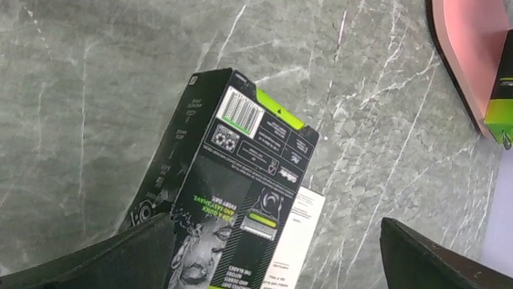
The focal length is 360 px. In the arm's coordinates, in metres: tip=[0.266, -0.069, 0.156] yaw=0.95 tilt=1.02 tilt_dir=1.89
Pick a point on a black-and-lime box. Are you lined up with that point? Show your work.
Black-and-lime box: at (230, 161)
Going straight down, the gripper lands at: (171, 194)
Error right in the picture ≈ 0.038 m
Error up in the picture ≈ 0.020 m
Picture right, in the arm's axes = (cos(yaw), sin(yaw)) = (cos(0.95), sin(0.95)) = (0.582, 0.813)
Picture up, in the arm's axes = (-sin(yaw), cos(yaw)) = (-0.813, 0.582)
Move = error right × picture right + error up × picture up = 0.038 × (0.582, 0.813) + 0.020 × (-0.813, 0.582) = (0.006, 0.043) m
New position = tip + move = (0.266, -0.069) + (0.006, 0.043) = (0.272, -0.026) m
Length of the move = √(0.006² + 0.043²) = 0.043 m
Lined up (within 0.02 m)? 0.043 ≥ 0.02, so no
